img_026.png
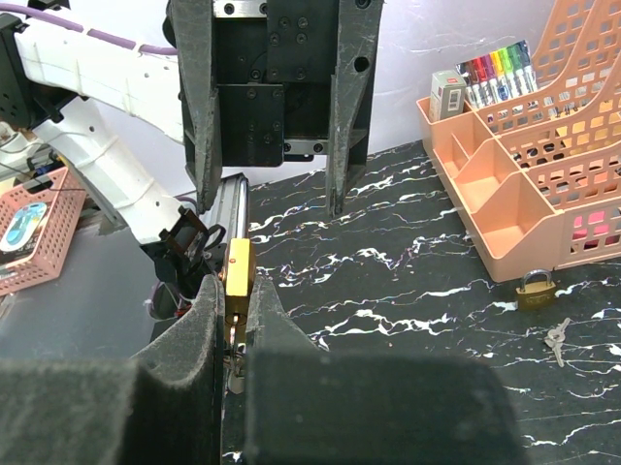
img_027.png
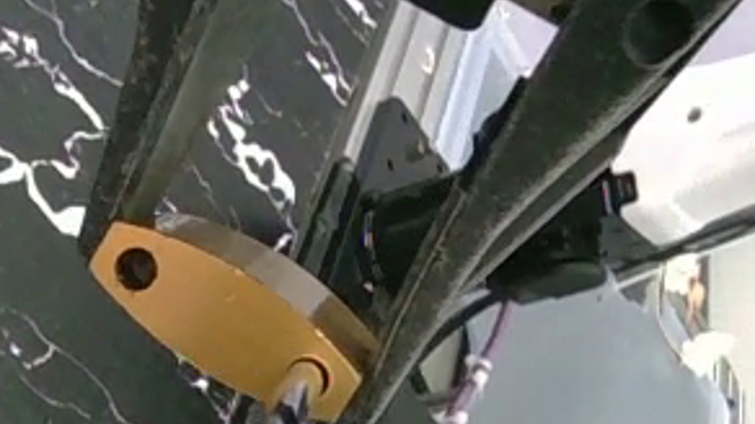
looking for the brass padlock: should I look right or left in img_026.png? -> Right.
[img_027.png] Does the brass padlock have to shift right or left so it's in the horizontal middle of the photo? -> Right.
